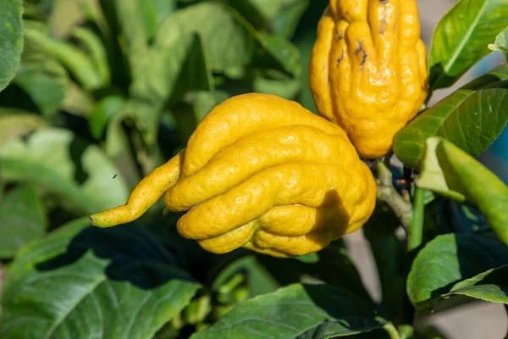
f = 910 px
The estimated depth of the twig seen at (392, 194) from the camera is 0.574 m.
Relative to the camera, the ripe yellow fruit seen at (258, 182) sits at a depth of 0.489 m.
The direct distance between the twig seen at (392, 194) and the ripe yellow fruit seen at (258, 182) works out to 0.120 m.
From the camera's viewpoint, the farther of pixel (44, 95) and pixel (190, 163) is pixel (44, 95).
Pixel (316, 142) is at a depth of 0.516 m.
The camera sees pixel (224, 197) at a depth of 0.488 m.
